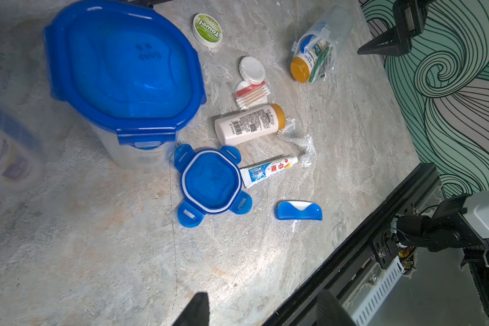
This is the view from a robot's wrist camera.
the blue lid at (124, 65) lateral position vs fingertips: Left by 8.6 cm.
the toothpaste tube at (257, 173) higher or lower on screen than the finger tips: Higher.
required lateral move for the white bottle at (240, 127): Left.
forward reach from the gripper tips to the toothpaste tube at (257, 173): 23.2 cm.
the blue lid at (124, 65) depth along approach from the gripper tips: 8.4 cm.
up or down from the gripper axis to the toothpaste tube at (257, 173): Down.
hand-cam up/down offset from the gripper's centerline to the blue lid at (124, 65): Up by 9.1 cm.
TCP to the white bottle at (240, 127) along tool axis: 25.1 cm.
